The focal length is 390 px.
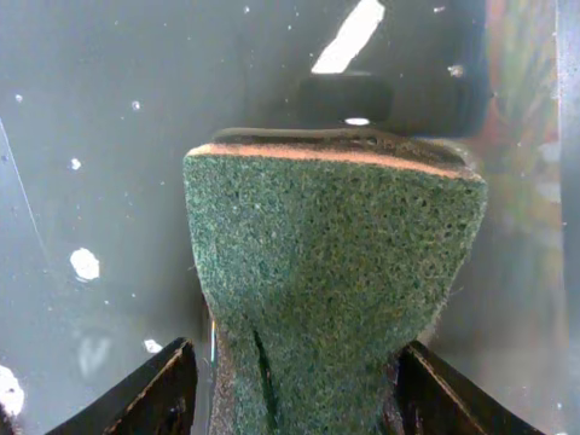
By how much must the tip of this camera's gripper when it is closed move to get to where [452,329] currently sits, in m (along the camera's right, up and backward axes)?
(0.039, 0.007, -0.002)

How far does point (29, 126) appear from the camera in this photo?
9.5 centimetres

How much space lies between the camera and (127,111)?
9.2cm

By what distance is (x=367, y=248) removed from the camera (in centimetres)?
7.0

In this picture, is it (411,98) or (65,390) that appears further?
(65,390)

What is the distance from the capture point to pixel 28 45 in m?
0.09

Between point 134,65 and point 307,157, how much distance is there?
5.0cm

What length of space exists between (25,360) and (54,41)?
85 millimetres

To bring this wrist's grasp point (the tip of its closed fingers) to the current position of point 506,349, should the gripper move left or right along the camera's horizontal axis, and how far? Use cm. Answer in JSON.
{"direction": "right", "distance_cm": 5.3}

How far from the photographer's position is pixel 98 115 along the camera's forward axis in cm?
9.3

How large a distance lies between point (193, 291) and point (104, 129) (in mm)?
45

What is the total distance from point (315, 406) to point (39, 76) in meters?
0.10

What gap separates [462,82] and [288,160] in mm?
45

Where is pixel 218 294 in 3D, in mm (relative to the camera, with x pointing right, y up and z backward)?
(-14, -15, -78)

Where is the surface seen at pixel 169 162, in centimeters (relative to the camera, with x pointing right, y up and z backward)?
(-2.9, 1.3, -9.4)

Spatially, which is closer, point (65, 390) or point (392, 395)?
point (392, 395)

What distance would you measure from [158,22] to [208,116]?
0.076ft

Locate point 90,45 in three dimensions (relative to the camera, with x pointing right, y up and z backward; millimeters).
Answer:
(-46, 40, -90)

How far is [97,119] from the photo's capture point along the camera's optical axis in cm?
9.3

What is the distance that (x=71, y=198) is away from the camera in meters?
0.10

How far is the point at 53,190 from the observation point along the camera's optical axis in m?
0.10

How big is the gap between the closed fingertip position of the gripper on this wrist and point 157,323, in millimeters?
37

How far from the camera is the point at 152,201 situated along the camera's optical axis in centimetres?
9.6

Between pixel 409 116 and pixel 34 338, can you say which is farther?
pixel 34 338
